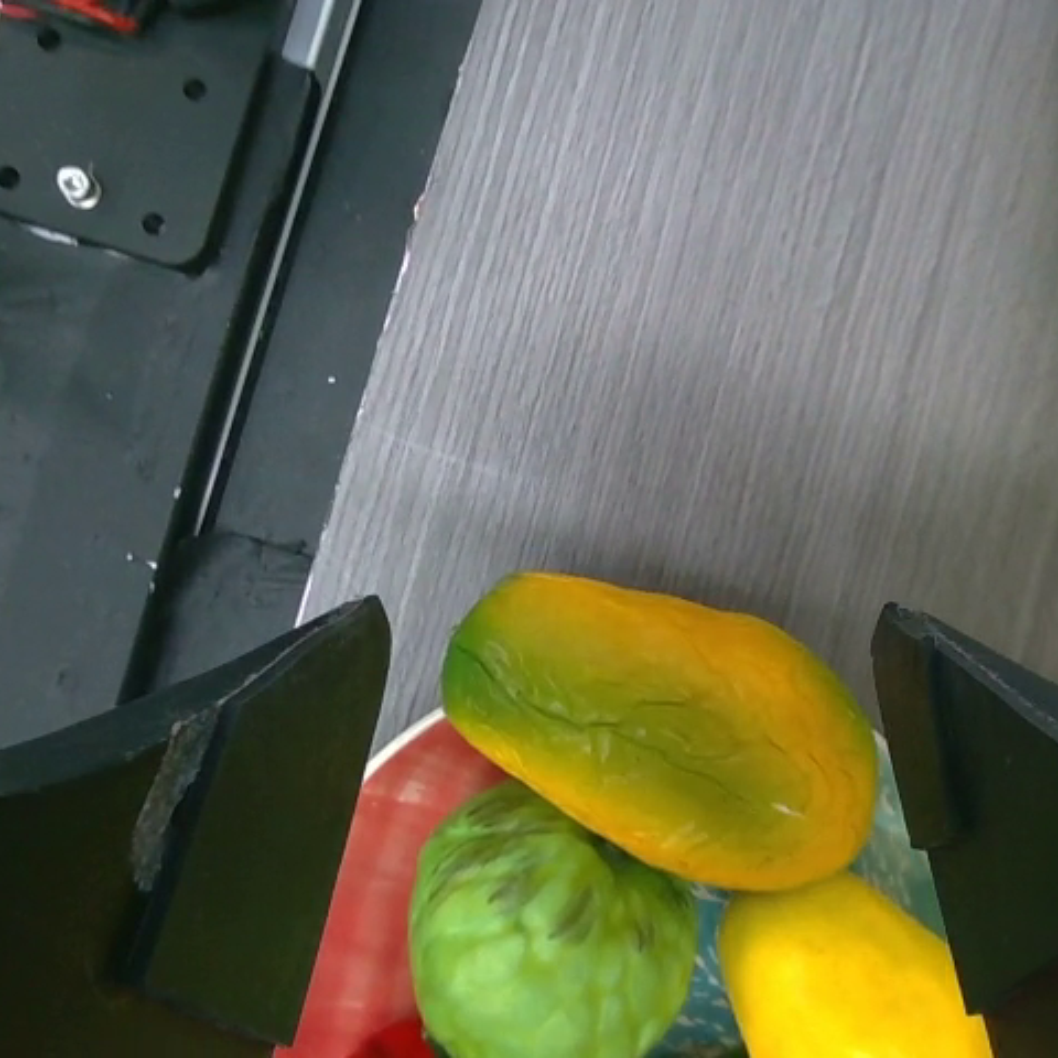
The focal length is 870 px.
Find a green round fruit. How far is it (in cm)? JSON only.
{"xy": [547, 937], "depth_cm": 18.8}
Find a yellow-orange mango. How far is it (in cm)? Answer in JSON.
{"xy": [657, 724], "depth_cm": 18.2}
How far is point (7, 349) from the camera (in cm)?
24.3
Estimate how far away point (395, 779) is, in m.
0.235
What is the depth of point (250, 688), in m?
0.103
